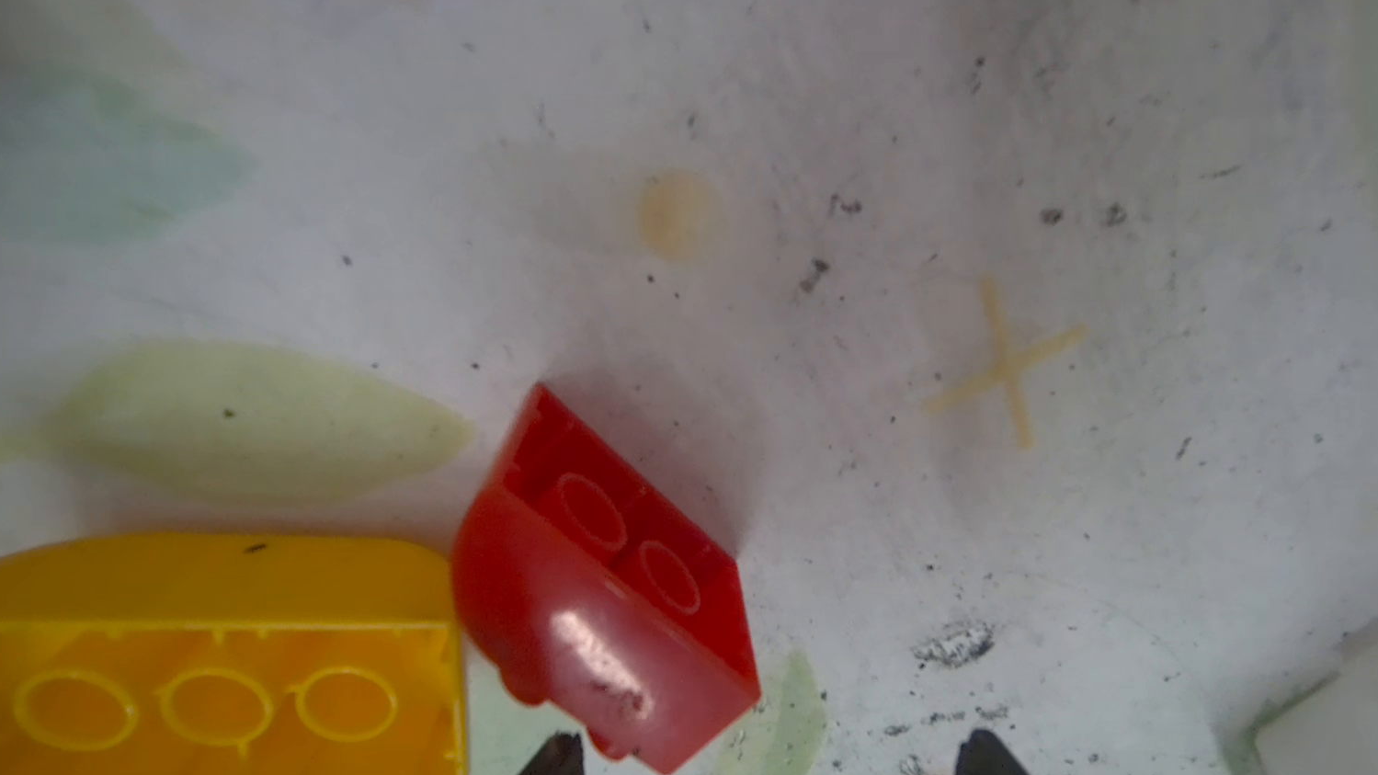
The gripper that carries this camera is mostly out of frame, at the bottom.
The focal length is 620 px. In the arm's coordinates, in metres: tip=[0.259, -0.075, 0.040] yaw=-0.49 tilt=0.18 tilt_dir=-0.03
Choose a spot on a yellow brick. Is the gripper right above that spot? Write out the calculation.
Yellow brick: at (190, 670)
Spot straight below the gripper: (752, 633)
Gap right in the picture: about -0.078 m
Gap up in the picture: about 0.023 m (as if seen from straight overhead; perspective puts the point's pixel below the landing spot)
Picture right, in the arm's axes = (cos(yaw), sin(yaw)) = (cos(-0.49), sin(-0.49)) = (0.882, -0.471)
Picture up, in the arm's axes = (-sin(yaw), cos(yaw)) = (0.471, 0.882)
Move = gap right * picture right + gap up * picture up = -0.078 * (0.882, -0.471) + 0.023 * (0.471, 0.882) = (-0.058, 0.057) m
Goal = tip + move = (0.259, -0.075) + (-0.058, 0.057) = (0.201, -0.018) m
Length of the move = sqrt((-0.058)^2 + 0.057^2) = 0.081 m
Lined up (within 0.02 m)? 0.081 >= 0.02, so no
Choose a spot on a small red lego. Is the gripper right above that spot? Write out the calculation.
Small red lego: at (601, 585)
Spot straight below the gripper: (752, 633)
Gap right in the picture: about -0.022 m
Gap up in the picture: about 0.036 m
Picture right, in the arm's axes = (cos(yaw), sin(yaw)) = (cos(-0.49), sin(-0.49)) = (0.882, -0.471)
Picture up, in the arm's axes = (-sin(yaw), cos(yaw)) = (0.471, 0.882)
Move = gap right * picture right + gap up * picture up = -0.022 * (0.882, -0.471) + 0.036 * (0.471, 0.882) = (-0.002, 0.042) m
Goal = tip + move = (0.259, -0.075) + (-0.002, 0.042) = (0.257, -0.033) m
Length of the move = sqrt((-0.002)^2 + 0.042^2) = 0.042 m
Lined up (within 0.02 m)? 0.042 >= 0.02, so no
